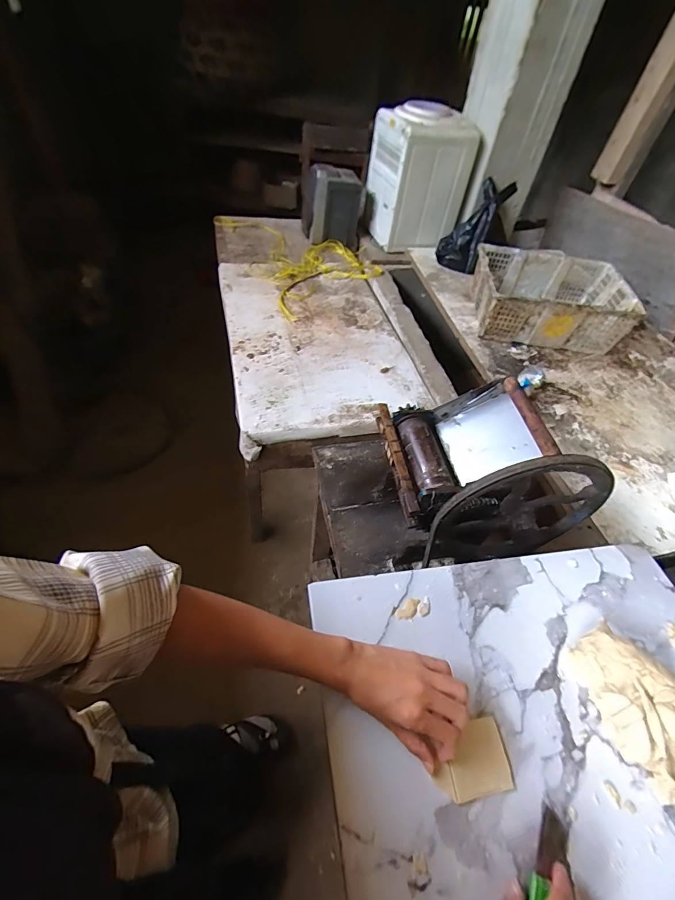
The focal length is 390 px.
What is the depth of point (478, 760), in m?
0.370
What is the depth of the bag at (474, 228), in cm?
147.5
